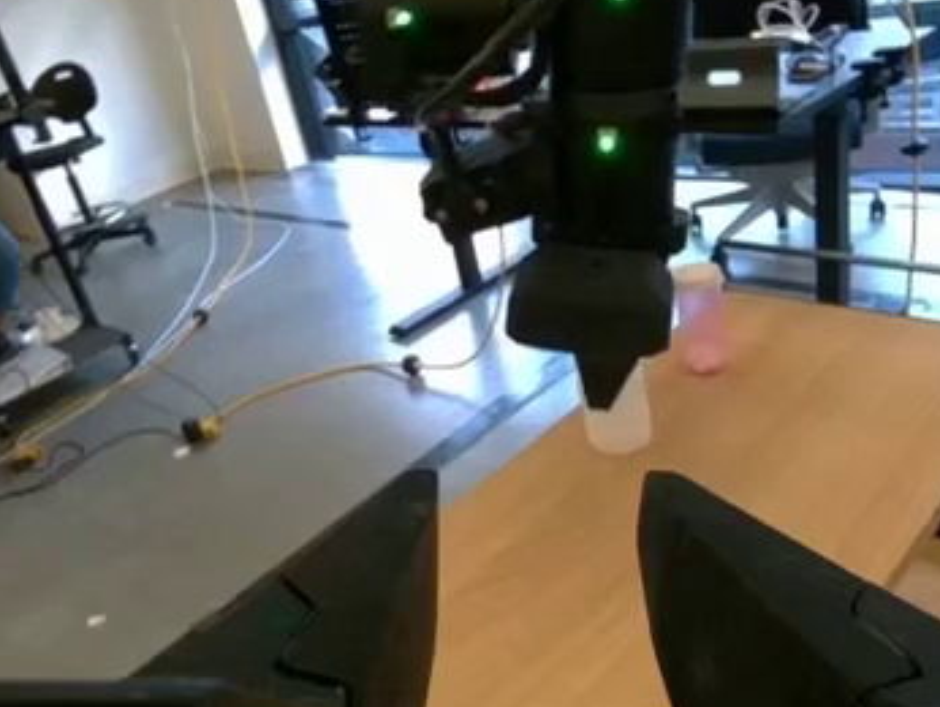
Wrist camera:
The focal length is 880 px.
[request] Robot, is the white-capped bottle located at 618,425 under 80 centimeters from your finger tips?
1: Yes 2: No
[reply] 1
